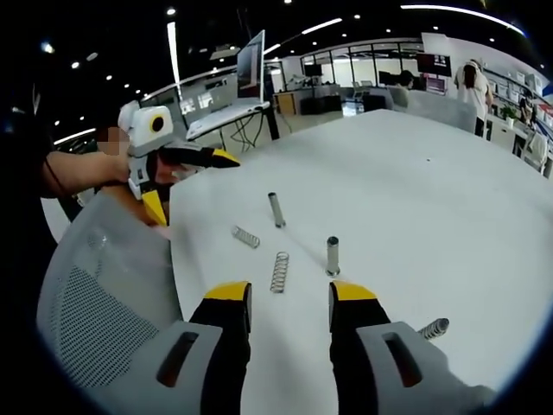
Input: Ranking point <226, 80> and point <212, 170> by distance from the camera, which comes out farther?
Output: point <226, 80>
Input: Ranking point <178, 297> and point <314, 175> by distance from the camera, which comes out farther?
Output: point <314, 175>
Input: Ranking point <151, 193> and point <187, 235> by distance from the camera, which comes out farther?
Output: point <187, 235>
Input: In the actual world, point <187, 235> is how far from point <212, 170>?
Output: approx. 292 mm
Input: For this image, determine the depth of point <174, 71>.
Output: approx. 3567 mm
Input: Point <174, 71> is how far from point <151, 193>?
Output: approx. 5986 mm
